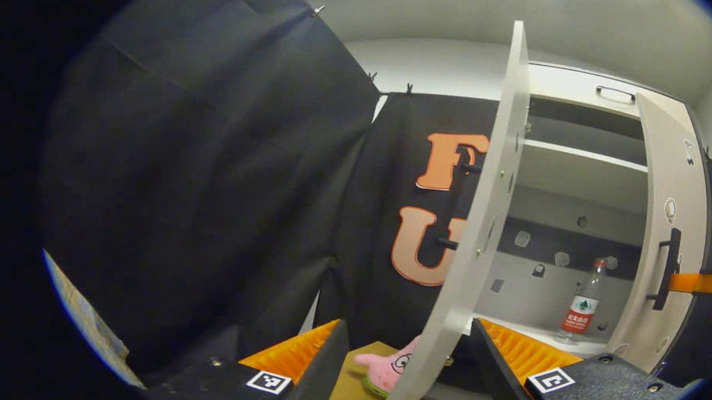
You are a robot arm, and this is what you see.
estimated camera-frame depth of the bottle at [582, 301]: 31cm
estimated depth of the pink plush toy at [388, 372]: 52cm
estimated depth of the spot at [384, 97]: 124cm
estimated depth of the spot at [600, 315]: 37cm
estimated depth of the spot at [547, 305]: 48cm
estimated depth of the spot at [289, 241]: 84cm
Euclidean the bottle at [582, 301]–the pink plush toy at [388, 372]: 52cm
